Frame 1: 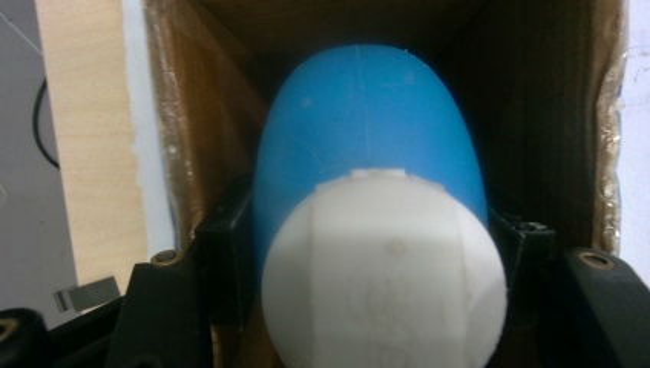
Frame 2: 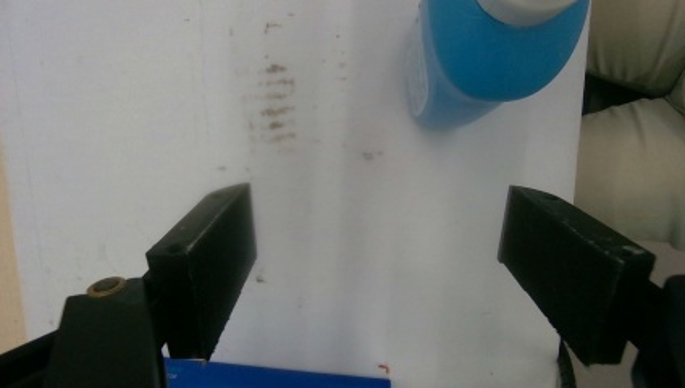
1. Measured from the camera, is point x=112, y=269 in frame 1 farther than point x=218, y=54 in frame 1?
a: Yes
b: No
a
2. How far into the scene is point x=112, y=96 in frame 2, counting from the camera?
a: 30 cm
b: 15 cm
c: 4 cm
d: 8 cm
a
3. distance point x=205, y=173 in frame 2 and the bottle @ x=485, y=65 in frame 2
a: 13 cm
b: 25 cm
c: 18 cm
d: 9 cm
b
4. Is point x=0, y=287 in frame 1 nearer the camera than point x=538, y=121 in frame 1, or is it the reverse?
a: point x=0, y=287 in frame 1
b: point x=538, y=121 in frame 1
b
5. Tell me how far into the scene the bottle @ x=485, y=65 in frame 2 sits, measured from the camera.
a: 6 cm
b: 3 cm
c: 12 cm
c
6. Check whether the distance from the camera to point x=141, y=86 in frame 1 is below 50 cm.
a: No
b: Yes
b
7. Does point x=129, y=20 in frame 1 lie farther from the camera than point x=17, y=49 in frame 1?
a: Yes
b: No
b
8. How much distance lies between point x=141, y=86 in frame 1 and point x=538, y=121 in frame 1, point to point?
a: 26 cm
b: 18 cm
a
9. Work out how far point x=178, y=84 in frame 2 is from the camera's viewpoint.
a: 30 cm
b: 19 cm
a
